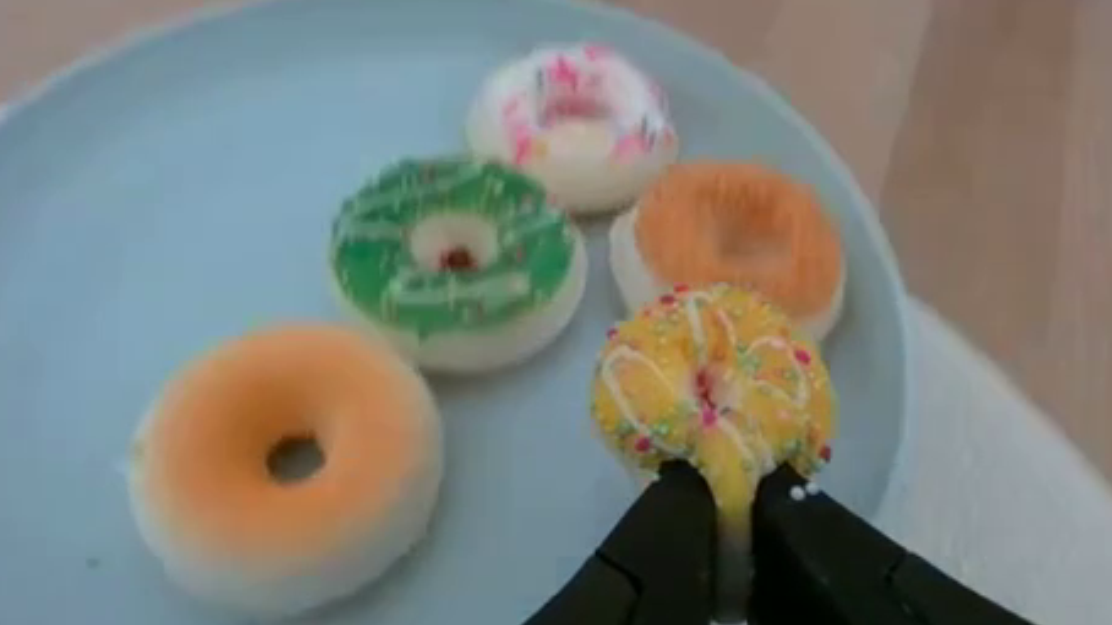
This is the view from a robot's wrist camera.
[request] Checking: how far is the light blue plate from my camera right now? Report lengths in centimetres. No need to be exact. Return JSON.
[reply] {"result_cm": 16}
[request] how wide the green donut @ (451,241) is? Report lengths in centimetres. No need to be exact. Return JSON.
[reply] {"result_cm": 5}
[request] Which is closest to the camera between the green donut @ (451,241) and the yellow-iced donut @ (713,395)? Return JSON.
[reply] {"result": "yellow-iced donut"}
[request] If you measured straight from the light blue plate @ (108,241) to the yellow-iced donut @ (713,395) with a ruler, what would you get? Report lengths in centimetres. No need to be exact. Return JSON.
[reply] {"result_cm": 14}
